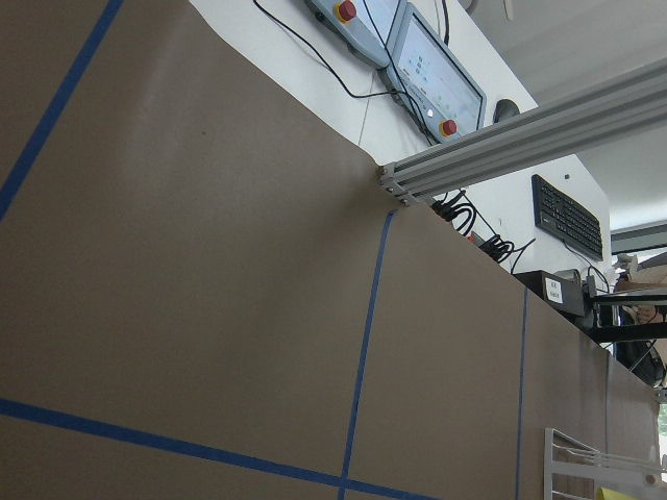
From the camera, how far is the point at [495, 384]?
0.784m

the depth at the point at [349, 148]?
0.633m

Tell me the distance between the point at [495, 384] and the point at [97, 444].
0.610m

Is the point at [151, 278] less than 0.6m out from the lens?
yes

Along the viewing direction, how far away is the point at [443, 363]?
0.695m

Of the two, the point at [248, 171] and the point at [97, 444], which is closest to the camera?
the point at [97, 444]

Measure how far the point at [357, 461] and the point at [349, 148] are from each other.
0.383m

Find the depth of the point at [357, 461].
0.548m

